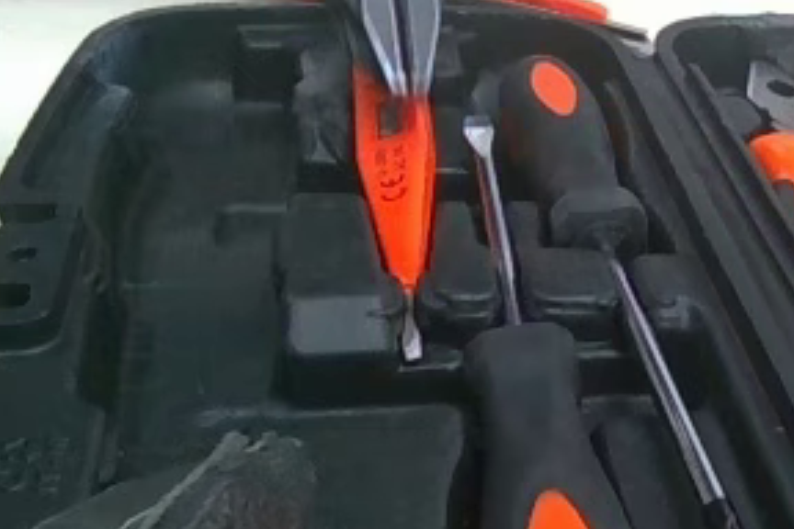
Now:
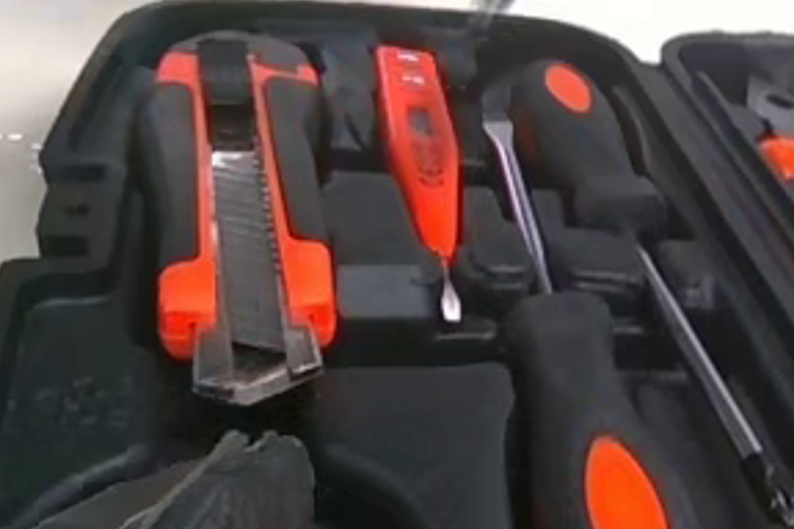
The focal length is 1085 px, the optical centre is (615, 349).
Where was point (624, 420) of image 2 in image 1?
[575, 469]
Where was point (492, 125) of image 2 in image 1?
[473, 131]
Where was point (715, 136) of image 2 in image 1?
[703, 135]
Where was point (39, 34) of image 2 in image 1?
[25, 45]
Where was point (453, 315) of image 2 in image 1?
[412, 350]
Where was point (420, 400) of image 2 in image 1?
[364, 451]
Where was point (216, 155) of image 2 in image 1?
moved
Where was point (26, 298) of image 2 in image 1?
out of view
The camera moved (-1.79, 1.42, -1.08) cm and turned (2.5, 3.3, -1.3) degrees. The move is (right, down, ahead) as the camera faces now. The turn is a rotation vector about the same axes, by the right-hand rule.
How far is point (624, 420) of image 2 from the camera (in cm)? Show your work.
Same point in image 1: (575, 469)
Lens distortion: small
Corrected for the turn = (575, 469) rotated by (-2.5, -3.3, 1.3) degrees = (509, 516)
Parallax in x = 509 - 624 = -115 px
Pixels from centre = 509 - 615 = -106 px
Depth = (focal length · move right - pixels from centre · move ahead) / parallax = (1085 · (-1.79) - (-106) · (-1.08)) / (-115) = (-1942.15 - 114.48) / (-115) = -2056.63 / (-115) = 17.9 cm
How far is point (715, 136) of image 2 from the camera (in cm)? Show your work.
Same point in image 1: (703, 135)
Lens distortion: small
Corrected for the turn = (703, 135) rotated by (-2.5, -3.3, 1.3) degrees = (644, 186)
Parallax in x = 644 - 715 = -71 px
Pixels from centre = 644 - 615 = 29 px
Depth = (focal length · move right - pixels from centre · move ahead) / parallax = (1085 · (-1.79) - 29 · (-1.08)) / (-71) = (-1942.15 - (-31.32)) / (-71) = -1910.83 / (-71) = 26.9 cm
